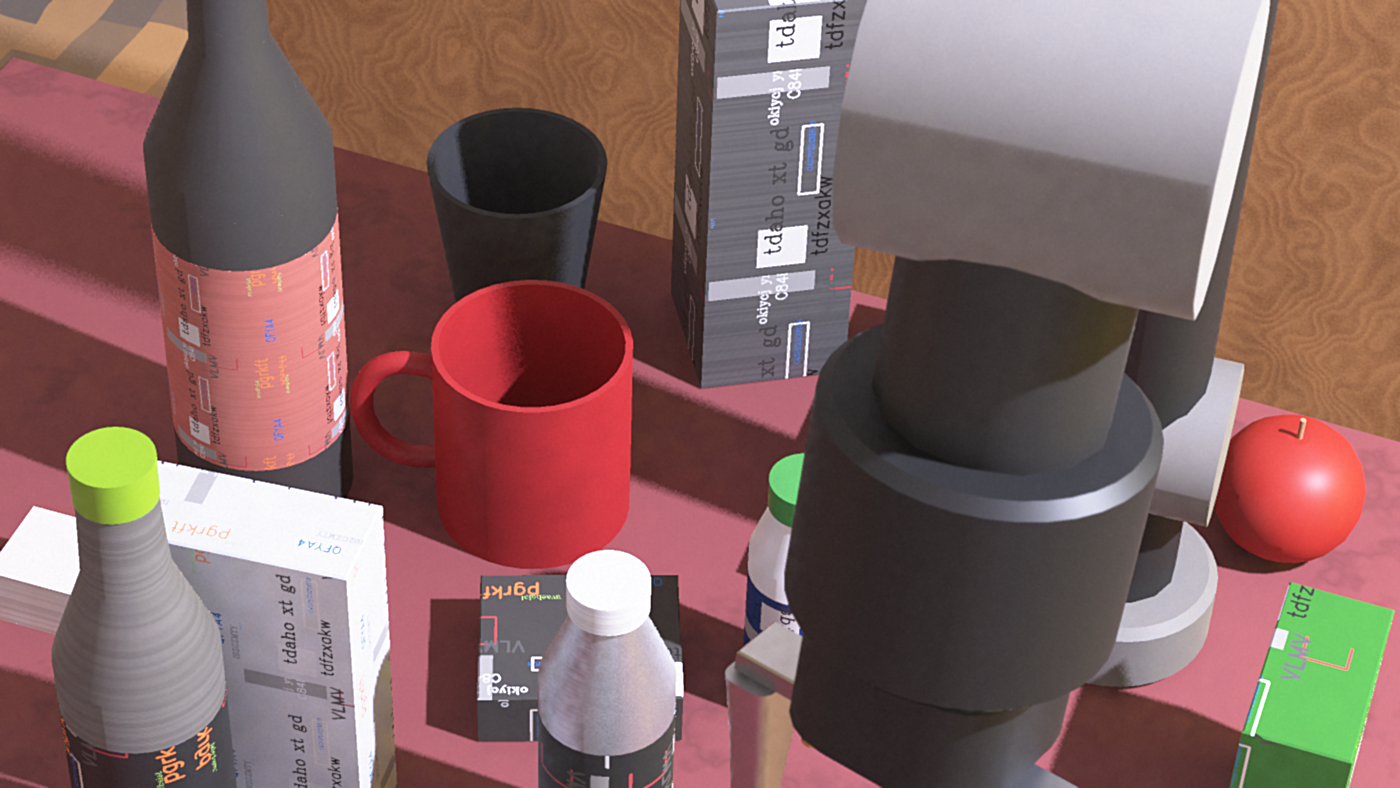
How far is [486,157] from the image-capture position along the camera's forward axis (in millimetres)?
1444

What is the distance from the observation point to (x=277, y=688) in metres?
1.159

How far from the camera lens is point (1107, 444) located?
0.650 m

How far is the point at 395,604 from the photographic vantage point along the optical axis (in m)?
1.322

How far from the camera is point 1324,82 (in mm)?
1636

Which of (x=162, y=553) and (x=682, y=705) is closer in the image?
(x=162, y=553)

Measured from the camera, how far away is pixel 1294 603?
47.21 inches

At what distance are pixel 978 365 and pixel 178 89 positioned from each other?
2.170ft

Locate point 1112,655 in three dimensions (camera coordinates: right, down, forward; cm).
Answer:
(17.0, 10.8, 128.1)

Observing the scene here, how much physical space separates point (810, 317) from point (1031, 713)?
74.0cm

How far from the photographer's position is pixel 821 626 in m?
0.665

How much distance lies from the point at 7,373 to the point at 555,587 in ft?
0.986

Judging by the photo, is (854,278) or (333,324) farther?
(854,278)

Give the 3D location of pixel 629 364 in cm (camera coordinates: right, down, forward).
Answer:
(-3.0, -1.2, 130.4)

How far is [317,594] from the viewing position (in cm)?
111.9

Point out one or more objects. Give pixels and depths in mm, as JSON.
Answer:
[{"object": "bottle", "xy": [606, 684], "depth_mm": 1118}]

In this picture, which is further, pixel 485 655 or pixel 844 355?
pixel 485 655

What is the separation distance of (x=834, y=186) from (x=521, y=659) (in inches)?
26.96
